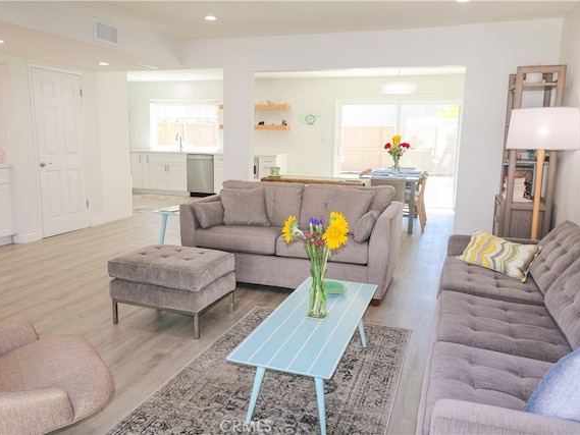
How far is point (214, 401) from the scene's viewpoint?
2.37 metres

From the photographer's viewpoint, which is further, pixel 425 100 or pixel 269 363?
pixel 425 100

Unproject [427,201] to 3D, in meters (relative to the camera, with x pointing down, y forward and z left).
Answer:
(-0.32, 9.19, -2.68)

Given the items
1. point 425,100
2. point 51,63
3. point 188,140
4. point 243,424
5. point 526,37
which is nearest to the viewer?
point 243,424

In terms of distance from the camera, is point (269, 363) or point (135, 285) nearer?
point (269, 363)

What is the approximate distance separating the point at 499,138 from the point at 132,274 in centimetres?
401

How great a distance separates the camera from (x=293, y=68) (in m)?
5.75

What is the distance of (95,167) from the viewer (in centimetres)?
683

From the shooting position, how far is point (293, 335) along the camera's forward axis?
2260 mm

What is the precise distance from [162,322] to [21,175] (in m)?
3.48

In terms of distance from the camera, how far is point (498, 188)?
5.11m

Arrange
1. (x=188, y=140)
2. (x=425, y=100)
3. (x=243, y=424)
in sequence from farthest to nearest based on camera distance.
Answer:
(x=188, y=140), (x=425, y=100), (x=243, y=424)

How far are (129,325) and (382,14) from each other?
3.70m

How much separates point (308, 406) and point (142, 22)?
176 inches

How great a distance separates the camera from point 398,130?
9249 millimetres

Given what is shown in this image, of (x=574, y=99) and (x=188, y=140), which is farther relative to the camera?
(x=188, y=140)

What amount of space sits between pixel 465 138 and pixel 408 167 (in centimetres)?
366

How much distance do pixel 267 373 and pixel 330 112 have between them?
7.48 meters

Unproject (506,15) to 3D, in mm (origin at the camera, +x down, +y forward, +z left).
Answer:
(-1988, 4644, -2129)

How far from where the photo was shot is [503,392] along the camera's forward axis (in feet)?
5.50

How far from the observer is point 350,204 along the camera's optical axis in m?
4.19

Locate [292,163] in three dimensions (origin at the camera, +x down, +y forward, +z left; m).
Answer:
(-1.13, 9.87, -0.04)

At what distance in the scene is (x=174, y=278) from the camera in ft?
10.1
